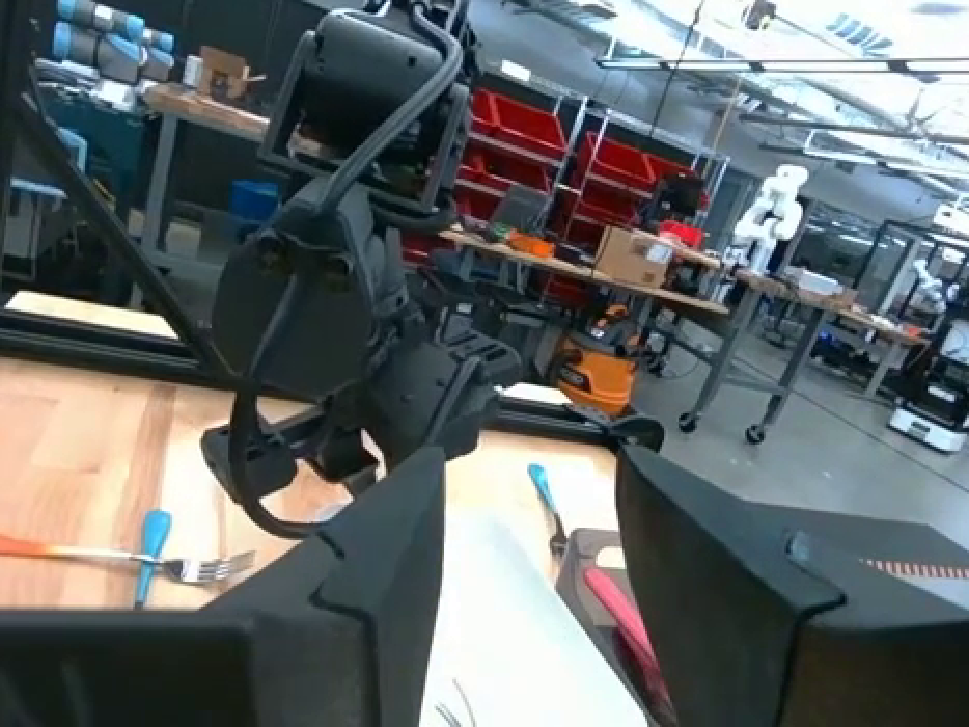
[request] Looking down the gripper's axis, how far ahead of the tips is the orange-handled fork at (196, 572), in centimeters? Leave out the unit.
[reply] 26.4
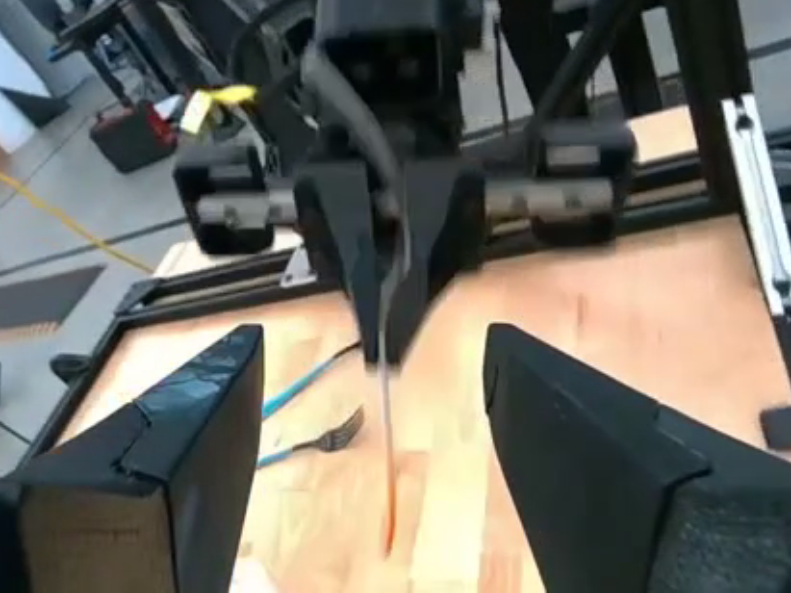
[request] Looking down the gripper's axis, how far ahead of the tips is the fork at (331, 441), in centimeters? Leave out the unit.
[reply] 34.6
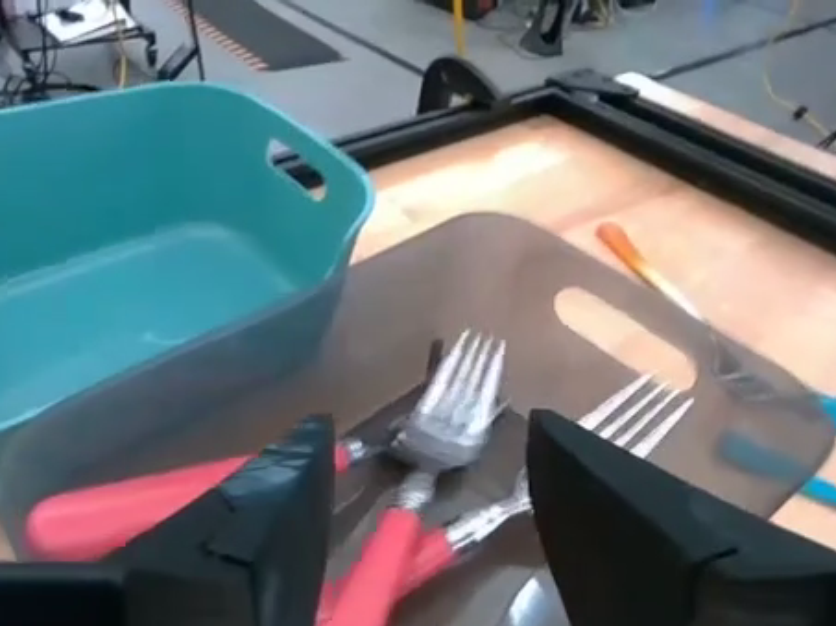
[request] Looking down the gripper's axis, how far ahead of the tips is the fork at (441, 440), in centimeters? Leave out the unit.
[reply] 11.0
